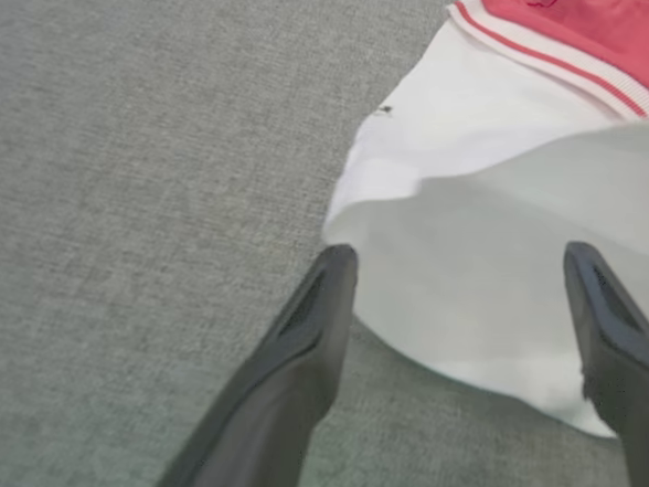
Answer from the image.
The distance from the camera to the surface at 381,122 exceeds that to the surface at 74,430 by 38 mm.
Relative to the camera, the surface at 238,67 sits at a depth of 167 mm.
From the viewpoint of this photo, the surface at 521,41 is 173 mm away.
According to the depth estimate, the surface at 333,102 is 161 mm from the camera.
